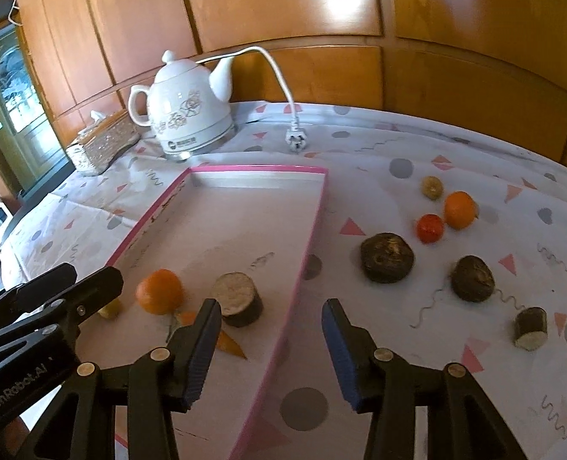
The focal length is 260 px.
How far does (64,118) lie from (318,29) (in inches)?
49.31

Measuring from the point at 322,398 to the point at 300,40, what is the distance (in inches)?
19.71

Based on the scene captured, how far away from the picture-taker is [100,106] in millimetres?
688

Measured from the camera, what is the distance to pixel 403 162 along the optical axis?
0.291m

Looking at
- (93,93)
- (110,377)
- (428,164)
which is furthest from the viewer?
(93,93)

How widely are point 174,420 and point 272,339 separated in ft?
0.317

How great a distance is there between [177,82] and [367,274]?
15.51 inches

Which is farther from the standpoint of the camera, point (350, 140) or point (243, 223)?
point (350, 140)

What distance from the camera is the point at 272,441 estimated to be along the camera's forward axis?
0.408 feet

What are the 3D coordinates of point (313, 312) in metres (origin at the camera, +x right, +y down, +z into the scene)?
(0.023, 0.063, 0.191)

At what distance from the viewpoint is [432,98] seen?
34.5 cm

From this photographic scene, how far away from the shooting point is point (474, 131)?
13.36 inches

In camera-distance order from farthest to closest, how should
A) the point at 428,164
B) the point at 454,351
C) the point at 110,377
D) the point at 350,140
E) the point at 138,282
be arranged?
the point at 350,140 > the point at 428,164 > the point at 138,282 > the point at 454,351 > the point at 110,377

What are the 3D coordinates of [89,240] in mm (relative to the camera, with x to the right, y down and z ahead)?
(-285, 14, 307)

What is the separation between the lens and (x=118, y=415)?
5.22 inches

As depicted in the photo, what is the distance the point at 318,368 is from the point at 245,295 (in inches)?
2.85

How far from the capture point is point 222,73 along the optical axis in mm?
367

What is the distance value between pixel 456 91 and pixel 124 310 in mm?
547

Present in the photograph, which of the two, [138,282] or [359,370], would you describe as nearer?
[359,370]

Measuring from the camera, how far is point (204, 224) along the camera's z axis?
279 mm

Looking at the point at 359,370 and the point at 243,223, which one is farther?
the point at 243,223

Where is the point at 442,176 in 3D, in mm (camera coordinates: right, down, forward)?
(194, -65, 269)

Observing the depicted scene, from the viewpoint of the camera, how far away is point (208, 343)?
91 mm
